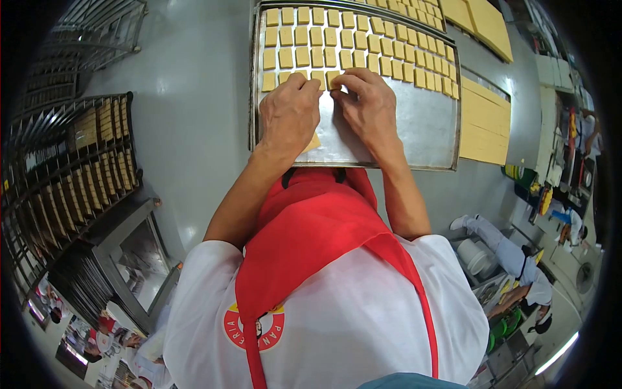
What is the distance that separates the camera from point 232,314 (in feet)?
0.584

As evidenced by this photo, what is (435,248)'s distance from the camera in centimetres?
28.8

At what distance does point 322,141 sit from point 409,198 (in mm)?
183

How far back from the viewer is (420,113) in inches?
12.96

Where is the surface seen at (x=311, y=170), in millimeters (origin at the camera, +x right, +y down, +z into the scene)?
(18, -74, 485)

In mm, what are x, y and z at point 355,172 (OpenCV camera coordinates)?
(150, -86, 574)

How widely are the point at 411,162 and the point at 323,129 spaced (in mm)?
194

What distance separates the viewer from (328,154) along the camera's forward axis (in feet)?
1.167

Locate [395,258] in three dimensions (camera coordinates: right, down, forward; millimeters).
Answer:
(101, 64, 198)

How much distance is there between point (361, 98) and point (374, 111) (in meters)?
0.026

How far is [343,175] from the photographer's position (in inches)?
18.87

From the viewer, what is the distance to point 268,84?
0.289m

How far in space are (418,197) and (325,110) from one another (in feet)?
0.758

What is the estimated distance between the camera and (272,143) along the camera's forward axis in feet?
0.894

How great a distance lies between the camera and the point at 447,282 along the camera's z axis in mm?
214

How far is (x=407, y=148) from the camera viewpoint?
35.4cm
